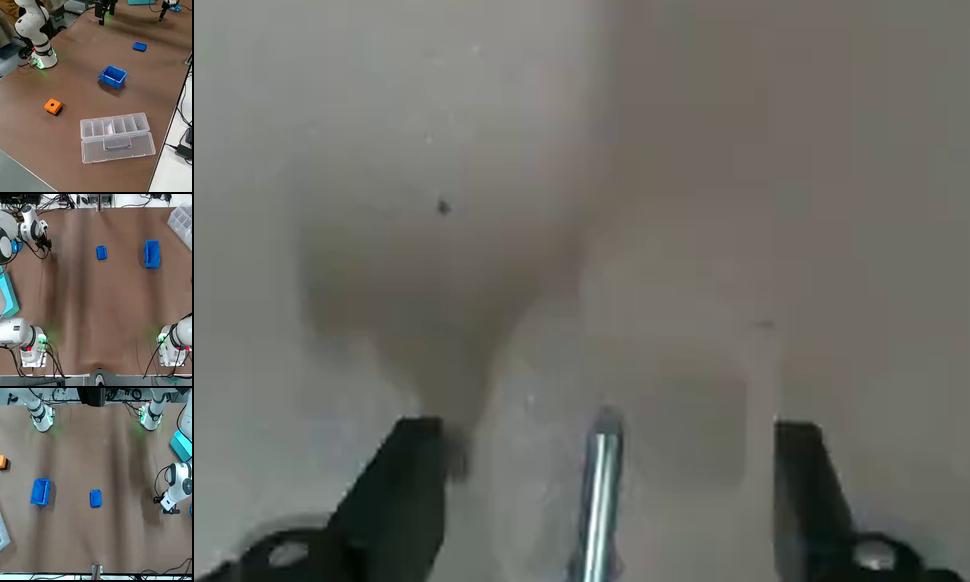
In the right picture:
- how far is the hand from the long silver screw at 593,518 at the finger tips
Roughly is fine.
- Roughly 0.02 m.
